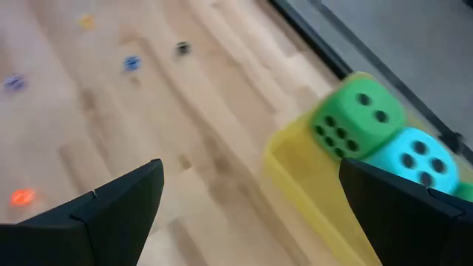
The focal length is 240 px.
When laying out callouts, which side of the teal die at column 414, row 157, left or right, is nearer the gripper?
Left
Turning the image 90 degrees clockwise, in which half would the green die at column 358, row 118 land, top or bottom?
Bottom
